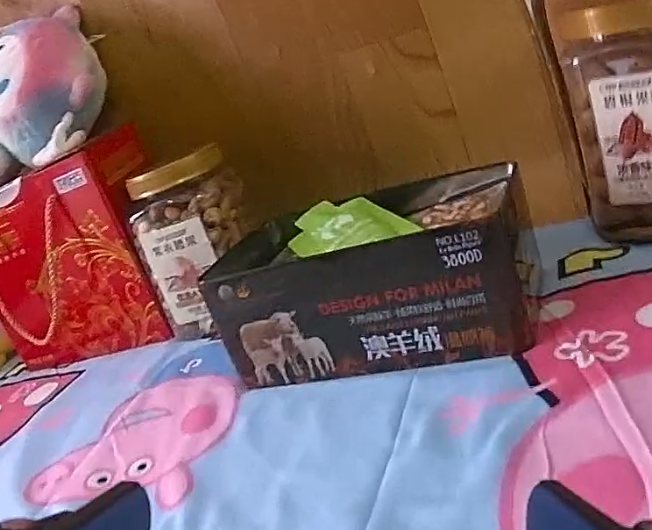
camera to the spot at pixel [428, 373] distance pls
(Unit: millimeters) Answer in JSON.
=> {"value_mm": 371}
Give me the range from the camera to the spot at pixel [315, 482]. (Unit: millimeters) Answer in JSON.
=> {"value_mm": 317}
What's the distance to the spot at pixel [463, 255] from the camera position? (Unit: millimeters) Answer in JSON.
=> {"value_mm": 345}
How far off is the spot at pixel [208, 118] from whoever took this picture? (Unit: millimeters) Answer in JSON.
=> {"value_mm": 635}
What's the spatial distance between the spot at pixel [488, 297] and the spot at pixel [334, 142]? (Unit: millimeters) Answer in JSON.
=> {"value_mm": 308}
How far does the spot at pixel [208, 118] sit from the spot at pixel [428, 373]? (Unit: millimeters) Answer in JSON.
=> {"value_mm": 380}
